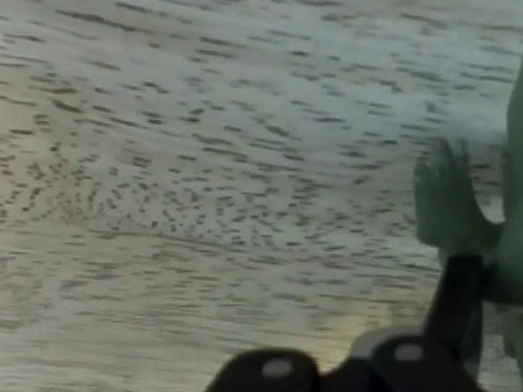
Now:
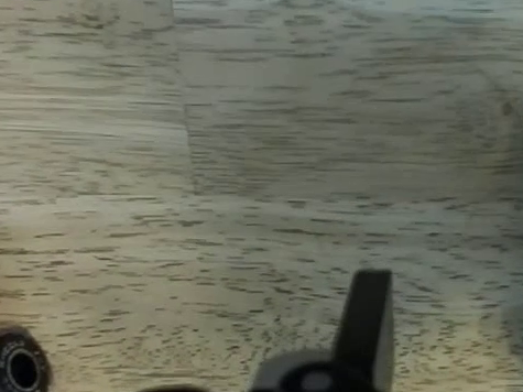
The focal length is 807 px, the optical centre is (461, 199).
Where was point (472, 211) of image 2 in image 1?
[360, 28]
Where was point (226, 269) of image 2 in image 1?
out of view
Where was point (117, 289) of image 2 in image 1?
out of view
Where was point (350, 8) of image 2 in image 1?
out of view
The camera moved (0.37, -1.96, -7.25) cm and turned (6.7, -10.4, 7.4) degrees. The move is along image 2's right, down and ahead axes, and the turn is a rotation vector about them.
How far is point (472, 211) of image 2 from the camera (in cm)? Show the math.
In image 1: (360, 28)
Lens distortion: small
With the camera's turn undone = (360, 28) rotated by (-6.7, 10.4, -7.4) degrees = (493, 130)
Parallax in y = 130 − 211 = -81 px
Pixels from centre = 130 − 199 = -69 px
Depth = (focal length × move down − pixels from centre × move ahead) ÷ parallax = (807 × (-1.96) − (-69) × (-7.25)) ÷ (-81) = (-1581.72 − 500.25) ÷ (-81) = -2081.97 ÷ (-81) = 25.7 cm
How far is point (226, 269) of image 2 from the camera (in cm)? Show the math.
In image 1: out of view, so can't triangulate
Estimated depth ≈ 27.0 cm
